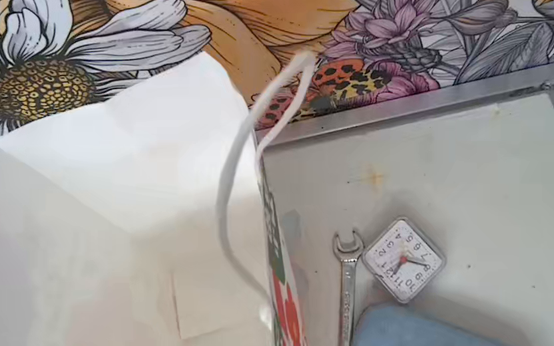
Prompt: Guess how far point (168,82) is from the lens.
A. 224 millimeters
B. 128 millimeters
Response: A

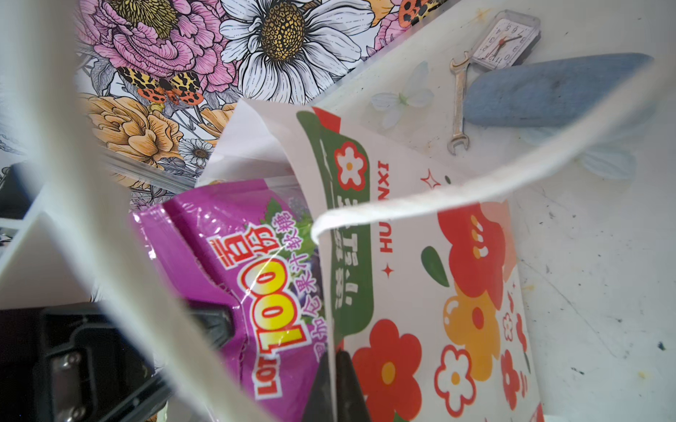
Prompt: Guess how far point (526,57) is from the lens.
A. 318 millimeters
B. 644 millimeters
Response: A

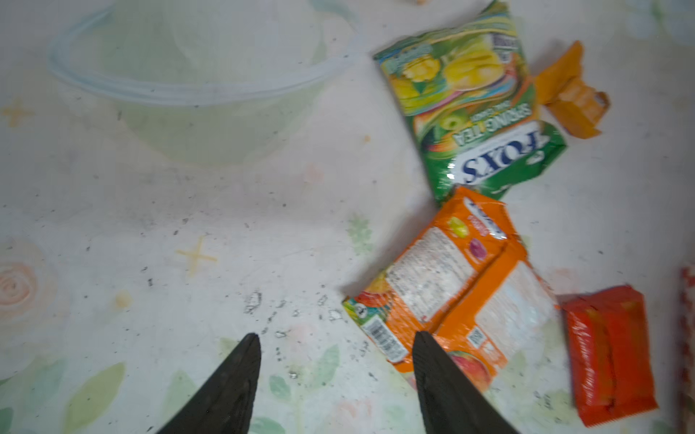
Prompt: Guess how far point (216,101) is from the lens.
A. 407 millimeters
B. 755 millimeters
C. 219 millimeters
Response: C

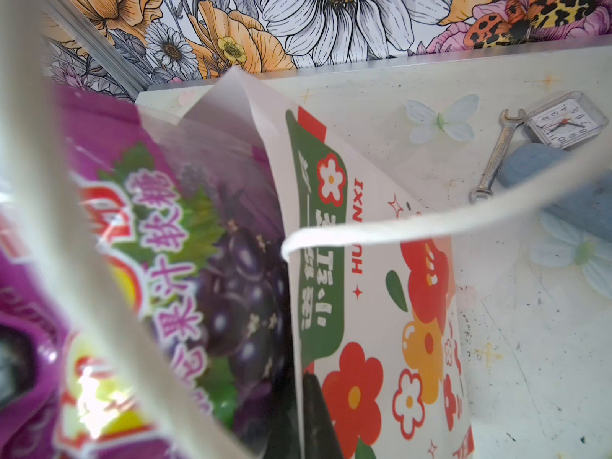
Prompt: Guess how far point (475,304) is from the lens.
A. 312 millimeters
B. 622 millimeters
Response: A

